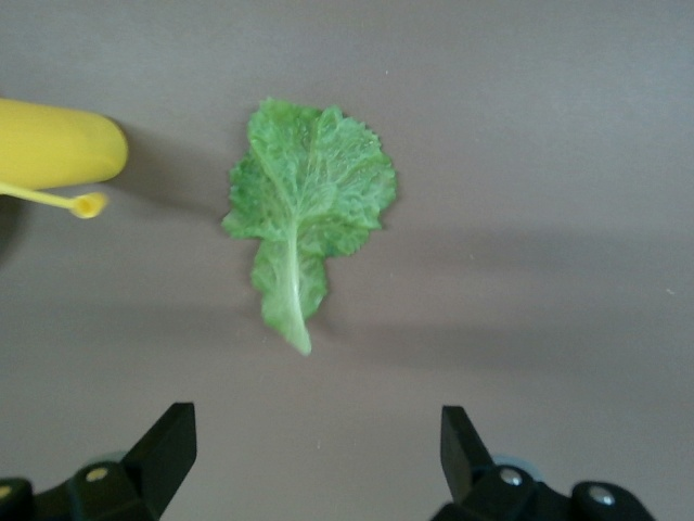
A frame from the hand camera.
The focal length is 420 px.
**Question:** Homework: in the wrist camera image, how far above or below the gripper axis is the leaf, in cm?
**Answer:** Looks like 8.3 centimetres up.

**Question:** If the end effector travels 7 centimetres straight along where it's pointed, does it stop short of the leaf? Yes or no?
**Answer:** Yes

**Question:** What's the left-right separation from the fingertips to the leaf, in cm?
**Answer:** 1.7 centimetres left, more or less.

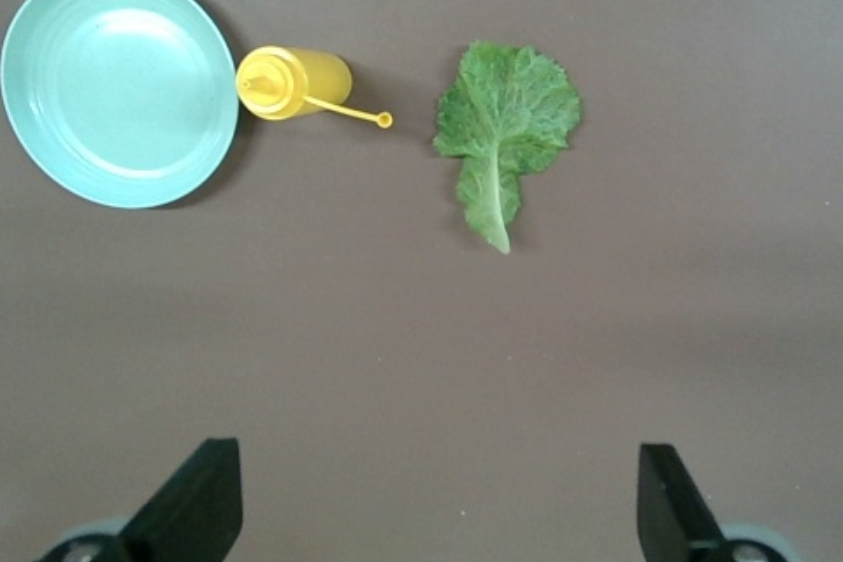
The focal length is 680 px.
**Question:** Homework: in the wrist camera image, how far above or below the gripper axis is the ruffled green lettuce leaf, in cm?
**Answer:** Looks like 8.0 centimetres up.

**Question:** If the end effector travels 20 centimetres straight along where it's pointed, does it stop short of the ruffled green lettuce leaf? Yes or no?
**Answer:** Yes

**Question:** What's the left-right separation from the fingertips to the ruffled green lettuce leaf, in cm?
**Answer:** 2.6 centimetres right, more or less.

